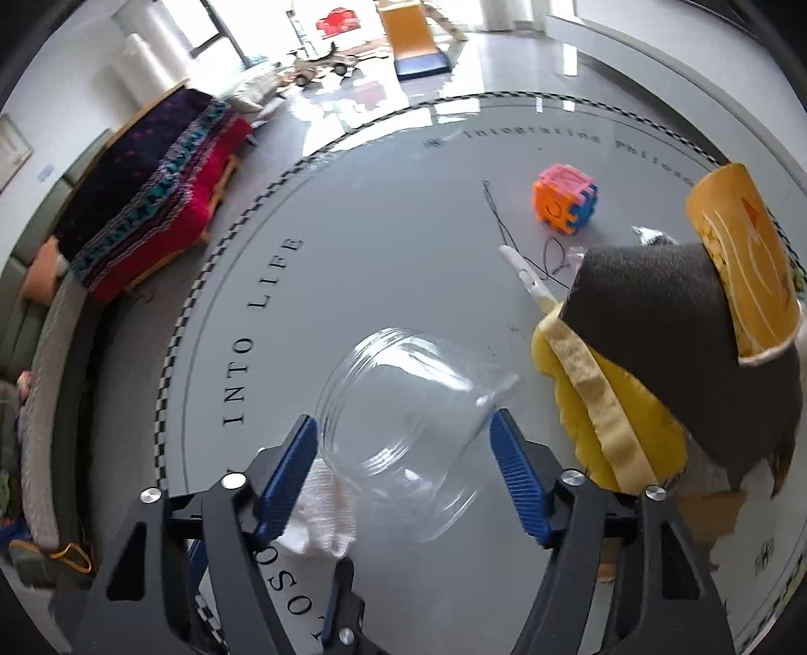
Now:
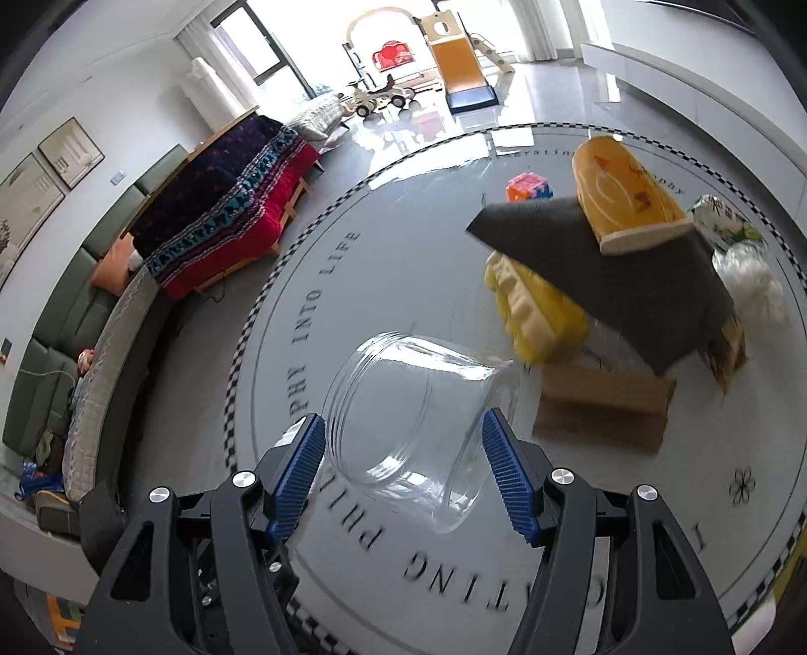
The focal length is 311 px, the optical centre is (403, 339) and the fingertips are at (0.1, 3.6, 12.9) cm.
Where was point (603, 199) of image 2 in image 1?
[756, 278]
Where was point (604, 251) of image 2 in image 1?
[743, 366]
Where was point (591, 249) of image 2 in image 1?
[728, 358]
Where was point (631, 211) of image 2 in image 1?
[782, 309]
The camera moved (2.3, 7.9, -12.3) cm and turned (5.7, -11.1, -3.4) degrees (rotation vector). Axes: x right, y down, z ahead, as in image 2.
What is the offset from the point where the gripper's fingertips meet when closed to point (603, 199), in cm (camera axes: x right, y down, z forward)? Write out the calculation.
In image 1: (756, 278)
Lens distortion: too large to triangulate
Estimated depth ≈ 15.3 cm
Right of the camera ≈ 12.8 cm
Down from the camera ≈ -9.0 cm
From the fingertips = (right, down, depth) − fingertips = (12.8, -9.0, 15.3) − (0.1, 3.6, 12.9) = (12.7, -12.6, 2.4) cm
Between the fingers? no
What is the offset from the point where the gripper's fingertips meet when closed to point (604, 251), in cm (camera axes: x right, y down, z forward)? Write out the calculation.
In image 1: (743, 366)
Lens distortion: too large to triangulate
Estimated depth ≈ 16.0 cm
Right of the camera ≈ 12.7 cm
Down from the camera ≈ -5.6 cm
From the fingertips = (right, down, depth) − fingertips = (12.7, -5.6, 16.0) − (0.1, 3.6, 12.9) = (12.6, -9.2, 3.1) cm
Between the fingers? no
